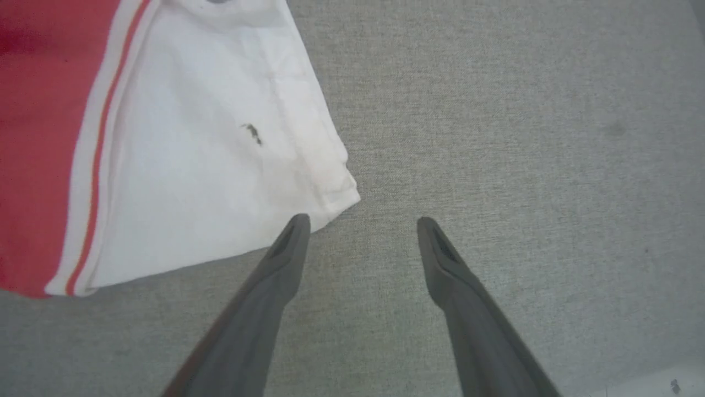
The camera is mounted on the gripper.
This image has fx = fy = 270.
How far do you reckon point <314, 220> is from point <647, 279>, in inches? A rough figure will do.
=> My estimate is 8 in.
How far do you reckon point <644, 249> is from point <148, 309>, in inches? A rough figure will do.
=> My estimate is 10 in.
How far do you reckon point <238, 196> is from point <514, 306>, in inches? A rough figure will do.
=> My estimate is 6 in.
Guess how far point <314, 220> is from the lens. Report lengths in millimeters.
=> About 127 mm from the camera.
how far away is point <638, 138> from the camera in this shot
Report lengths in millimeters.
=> 158 mm from the camera.
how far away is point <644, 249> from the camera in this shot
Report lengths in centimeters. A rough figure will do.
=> It's about 15 cm away.
